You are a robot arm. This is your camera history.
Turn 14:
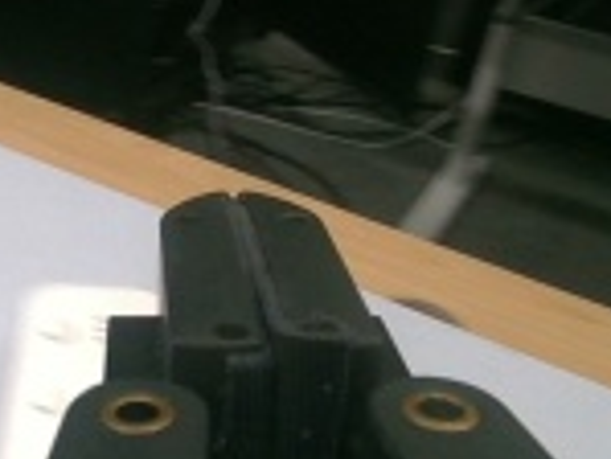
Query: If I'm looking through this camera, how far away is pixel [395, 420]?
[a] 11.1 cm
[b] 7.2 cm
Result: b
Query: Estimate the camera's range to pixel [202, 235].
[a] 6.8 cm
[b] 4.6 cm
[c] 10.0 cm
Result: c
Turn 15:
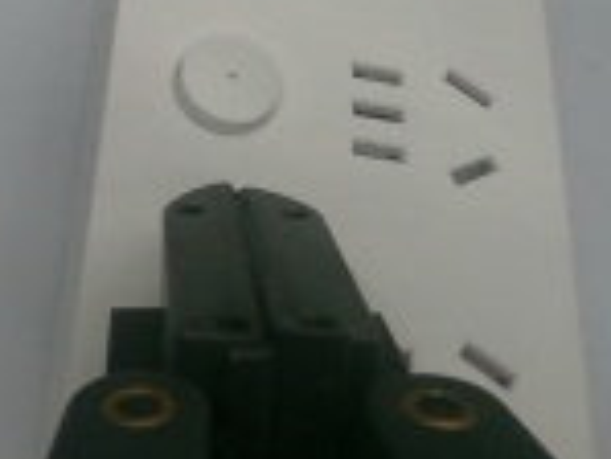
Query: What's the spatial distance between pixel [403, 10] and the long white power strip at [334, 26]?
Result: 1.2 cm
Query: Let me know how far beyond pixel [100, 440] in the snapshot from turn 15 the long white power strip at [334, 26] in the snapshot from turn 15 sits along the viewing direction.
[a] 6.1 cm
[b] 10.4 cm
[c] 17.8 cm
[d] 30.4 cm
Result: a
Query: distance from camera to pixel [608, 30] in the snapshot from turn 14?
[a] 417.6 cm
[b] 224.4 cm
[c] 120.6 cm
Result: b
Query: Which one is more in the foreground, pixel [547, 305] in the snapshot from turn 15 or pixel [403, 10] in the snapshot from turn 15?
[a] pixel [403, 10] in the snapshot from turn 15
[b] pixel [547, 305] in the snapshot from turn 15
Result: b
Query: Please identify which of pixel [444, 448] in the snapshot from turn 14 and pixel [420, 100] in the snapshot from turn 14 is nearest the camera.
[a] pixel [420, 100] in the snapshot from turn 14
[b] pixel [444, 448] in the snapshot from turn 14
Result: b
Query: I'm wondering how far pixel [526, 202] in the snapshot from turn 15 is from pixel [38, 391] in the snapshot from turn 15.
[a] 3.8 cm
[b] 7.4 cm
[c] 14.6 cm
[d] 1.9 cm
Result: b
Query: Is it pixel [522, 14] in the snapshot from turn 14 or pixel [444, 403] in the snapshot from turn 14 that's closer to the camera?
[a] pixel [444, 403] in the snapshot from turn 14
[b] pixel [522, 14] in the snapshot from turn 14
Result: a
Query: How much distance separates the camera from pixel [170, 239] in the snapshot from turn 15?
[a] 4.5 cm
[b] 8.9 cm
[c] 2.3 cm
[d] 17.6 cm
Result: b
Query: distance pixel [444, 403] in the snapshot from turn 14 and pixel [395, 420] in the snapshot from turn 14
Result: 0.6 cm
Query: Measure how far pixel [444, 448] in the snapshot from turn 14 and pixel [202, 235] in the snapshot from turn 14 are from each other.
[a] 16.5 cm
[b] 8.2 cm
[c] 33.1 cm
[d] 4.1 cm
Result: d
